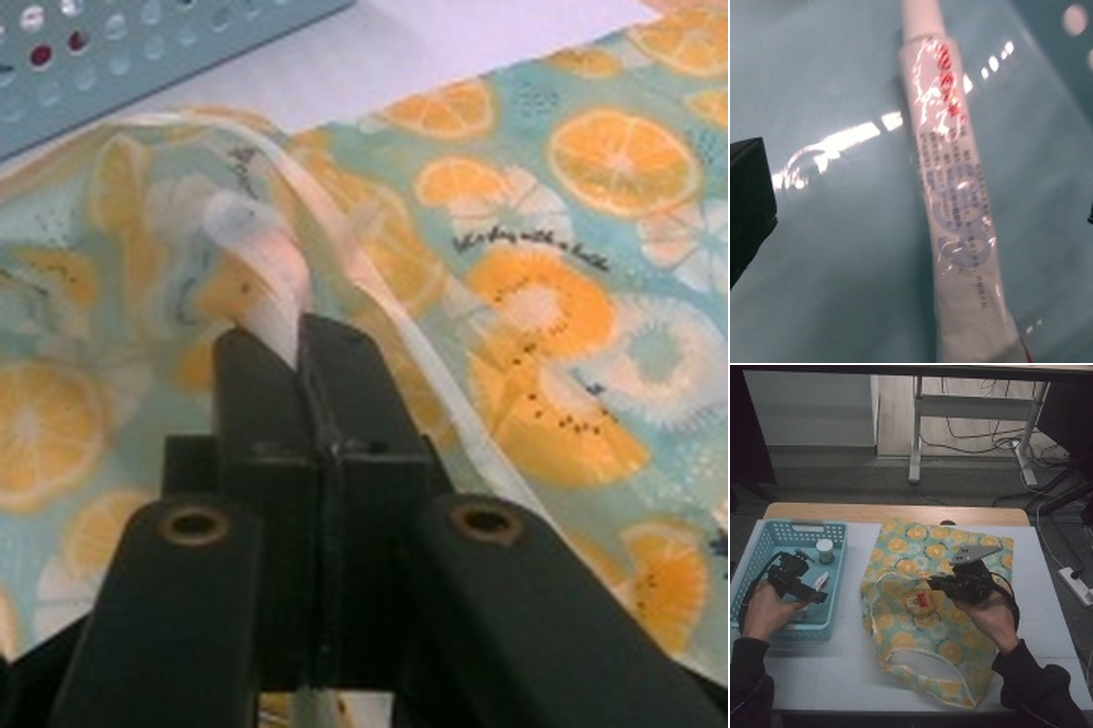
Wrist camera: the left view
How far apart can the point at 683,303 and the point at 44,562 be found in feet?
0.663

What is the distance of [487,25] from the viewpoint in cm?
36.3

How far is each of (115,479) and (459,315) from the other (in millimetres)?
115

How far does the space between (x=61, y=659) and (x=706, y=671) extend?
0.629ft

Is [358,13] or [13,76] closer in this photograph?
[13,76]

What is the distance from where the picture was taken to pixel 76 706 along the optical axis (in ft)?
0.166

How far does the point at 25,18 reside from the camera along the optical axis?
0.258 m

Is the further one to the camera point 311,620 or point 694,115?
point 694,115

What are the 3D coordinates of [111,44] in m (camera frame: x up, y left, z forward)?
(0.113, 0.089, 0.286)

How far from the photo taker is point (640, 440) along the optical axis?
25.0 cm

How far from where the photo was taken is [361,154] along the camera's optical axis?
30.2 centimetres

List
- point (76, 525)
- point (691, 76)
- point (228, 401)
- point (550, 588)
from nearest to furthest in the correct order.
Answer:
1. point (550, 588)
2. point (228, 401)
3. point (76, 525)
4. point (691, 76)

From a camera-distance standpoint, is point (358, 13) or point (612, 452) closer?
point (612, 452)

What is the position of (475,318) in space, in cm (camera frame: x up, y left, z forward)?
(1.4, -3.2, 26.9)

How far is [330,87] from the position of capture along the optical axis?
0.332 metres

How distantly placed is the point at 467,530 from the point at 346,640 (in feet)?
0.054

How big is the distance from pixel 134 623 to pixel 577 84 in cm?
31.2

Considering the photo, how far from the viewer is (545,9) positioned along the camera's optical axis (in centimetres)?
37.3

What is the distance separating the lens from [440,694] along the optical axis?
0.241ft

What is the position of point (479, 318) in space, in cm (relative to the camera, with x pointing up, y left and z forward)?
(1.4, -3.3, 26.9)

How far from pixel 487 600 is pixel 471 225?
23.4 cm

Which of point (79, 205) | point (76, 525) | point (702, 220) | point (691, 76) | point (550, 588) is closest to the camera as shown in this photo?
point (550, 588)

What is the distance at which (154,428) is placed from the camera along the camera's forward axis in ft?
0.729
